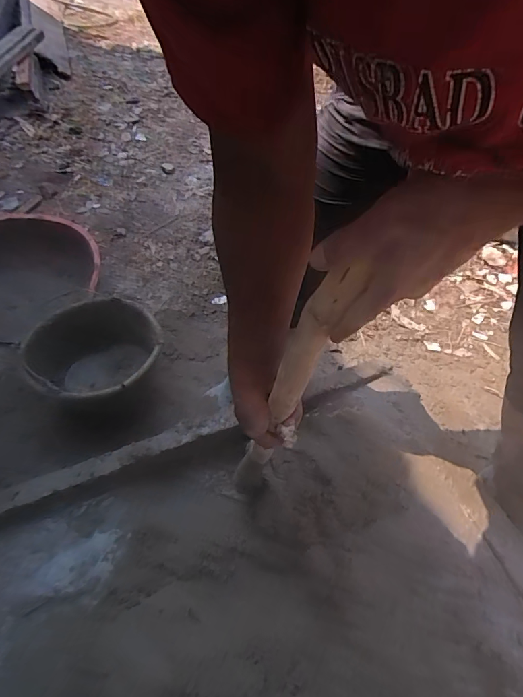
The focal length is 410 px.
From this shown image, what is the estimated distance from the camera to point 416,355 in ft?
3.85

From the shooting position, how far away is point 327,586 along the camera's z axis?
724mm

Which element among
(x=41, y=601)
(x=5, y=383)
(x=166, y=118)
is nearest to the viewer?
(x=41, y=601)

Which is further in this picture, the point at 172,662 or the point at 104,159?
the point at 104,159

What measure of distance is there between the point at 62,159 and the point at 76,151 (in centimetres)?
8.5

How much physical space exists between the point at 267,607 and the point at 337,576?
0.452ft

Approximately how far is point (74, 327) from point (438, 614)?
935 millimetres

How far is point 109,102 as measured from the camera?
211.4 centimetres

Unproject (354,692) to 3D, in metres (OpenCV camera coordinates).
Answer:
(0.149, 0.554, 0.655)

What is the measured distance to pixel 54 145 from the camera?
1815mm

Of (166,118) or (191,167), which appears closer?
(191,167)

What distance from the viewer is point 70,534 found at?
30.56 inches

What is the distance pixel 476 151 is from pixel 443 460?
0.76 metres

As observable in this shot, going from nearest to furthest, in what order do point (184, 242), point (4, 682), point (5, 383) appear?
point (4, 682) → point (5, 383) → point (184, 242)

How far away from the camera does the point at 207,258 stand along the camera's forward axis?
1384mm

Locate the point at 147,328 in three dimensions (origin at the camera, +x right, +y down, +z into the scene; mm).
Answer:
(-296, -53, 1060)

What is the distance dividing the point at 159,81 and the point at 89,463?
2.32 metres

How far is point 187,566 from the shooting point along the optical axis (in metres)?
0.78

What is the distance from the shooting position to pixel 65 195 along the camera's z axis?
1.58 m

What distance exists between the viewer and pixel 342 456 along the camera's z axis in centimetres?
79.7

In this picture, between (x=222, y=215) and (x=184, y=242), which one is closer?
(x=222, y=215)

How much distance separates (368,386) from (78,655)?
2.441ft

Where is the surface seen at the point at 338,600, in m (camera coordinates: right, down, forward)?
(0.136, 0.444, 0.716)
